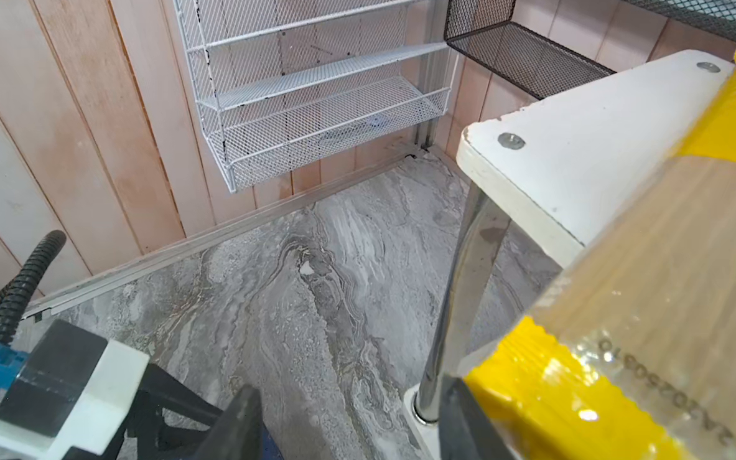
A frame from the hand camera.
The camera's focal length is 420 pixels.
Checking: how far is point (x=565, y=40) from my camera right now, in cm? No need to be exact. Answer in JSON.
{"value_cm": 51}
If I'm looking through this camera, how far away is point (x=140, y=166), in cm? No need to be exact. Answer in JSON.
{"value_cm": 53}
Find the distance between point (x=666, y=35) and the camera. (Unit: cm) No need to be exact. Answer in JSON.
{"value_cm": 42}
Distance of point (x=121, y=246) relative to point (x=140, y=166), in cm? No need to be exact. Answer in JSON.
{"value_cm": 13}
How far into the scene is point (x=295, y=455), counting from the camera, in cm? No need to be exact. Answer in JSON.
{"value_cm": 44}
Depth reading at point (x=243, y=51), in cm? No need to be exact. Answer in JSON.
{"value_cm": 49}
How far back from the lens is point (x=128, y=321), in cm? No need to be exact. Answer in JSON.
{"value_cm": 51}
